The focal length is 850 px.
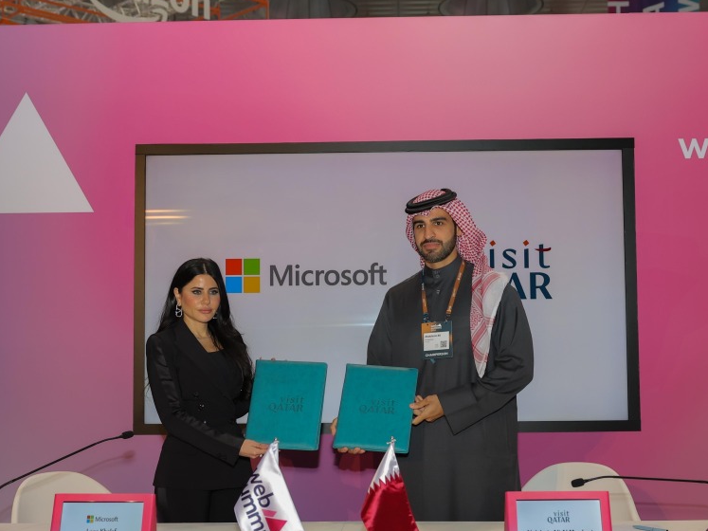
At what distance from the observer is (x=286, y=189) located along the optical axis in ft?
13.7

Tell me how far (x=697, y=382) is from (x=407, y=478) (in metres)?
1.59

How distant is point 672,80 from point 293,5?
6.22 metres

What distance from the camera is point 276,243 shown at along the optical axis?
13.7 ft

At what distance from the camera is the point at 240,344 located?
347 centimetres

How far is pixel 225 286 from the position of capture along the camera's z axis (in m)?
3.76

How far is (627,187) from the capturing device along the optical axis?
4048 millimetres

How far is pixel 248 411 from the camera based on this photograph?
318 cm

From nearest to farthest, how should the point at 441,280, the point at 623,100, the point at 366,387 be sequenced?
the point at 366,387, the point at 441,280, the point at 623,100

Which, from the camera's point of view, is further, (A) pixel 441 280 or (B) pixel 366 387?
(A) pixel 441 280

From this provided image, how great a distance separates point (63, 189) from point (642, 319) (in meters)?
2.90

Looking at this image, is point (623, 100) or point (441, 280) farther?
point (623, 100)

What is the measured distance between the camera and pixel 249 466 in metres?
3.28

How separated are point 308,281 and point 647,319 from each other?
5.42 ft

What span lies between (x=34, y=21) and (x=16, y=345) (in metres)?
3.19

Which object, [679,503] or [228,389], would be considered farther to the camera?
[679,503]

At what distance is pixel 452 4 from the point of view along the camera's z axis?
9.71 metres

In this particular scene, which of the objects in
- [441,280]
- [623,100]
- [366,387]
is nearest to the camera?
[366,387]

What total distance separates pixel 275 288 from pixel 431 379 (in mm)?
1086

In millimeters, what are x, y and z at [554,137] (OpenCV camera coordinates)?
(986, -629, 4130)

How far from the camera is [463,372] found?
3362mm

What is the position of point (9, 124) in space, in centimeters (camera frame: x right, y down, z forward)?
(-170, -70, 430)

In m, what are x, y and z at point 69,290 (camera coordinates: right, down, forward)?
(-1.39, 0.13, 4.23)
